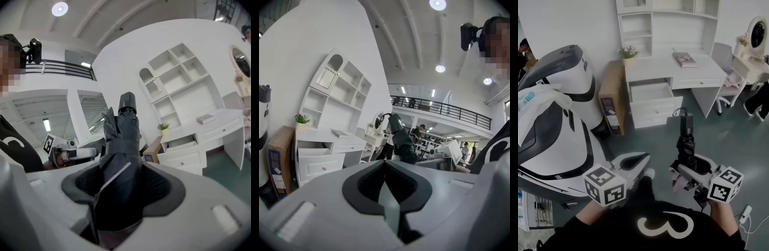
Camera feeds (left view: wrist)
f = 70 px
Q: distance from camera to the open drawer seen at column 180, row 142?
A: Depth: 109.3 cm.
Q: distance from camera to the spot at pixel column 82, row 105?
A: Depth: 265.3 cm.
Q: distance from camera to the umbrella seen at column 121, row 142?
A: Depth: 9.6 cm.
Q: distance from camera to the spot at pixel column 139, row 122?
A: Depth: 159.0 cm.
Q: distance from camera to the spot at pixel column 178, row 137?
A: Depth: 69.1 cm.
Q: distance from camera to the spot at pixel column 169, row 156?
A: Depth: 54.1 cm.
